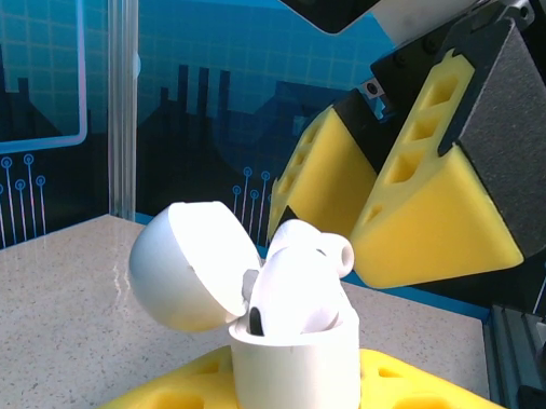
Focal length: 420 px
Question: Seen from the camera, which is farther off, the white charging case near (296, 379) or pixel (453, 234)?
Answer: That's pixel (453, 234).

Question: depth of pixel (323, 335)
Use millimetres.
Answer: The camera is 61 mm from pixel (323, 335).

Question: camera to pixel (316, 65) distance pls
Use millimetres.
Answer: 684 mm.

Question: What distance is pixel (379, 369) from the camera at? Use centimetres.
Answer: Roughly 7.7 cm from the viewpoint.

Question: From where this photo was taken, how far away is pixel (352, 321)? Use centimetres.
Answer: The camera is 6.4 cm from pixel (352, 321).

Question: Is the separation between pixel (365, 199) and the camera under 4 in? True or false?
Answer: False.

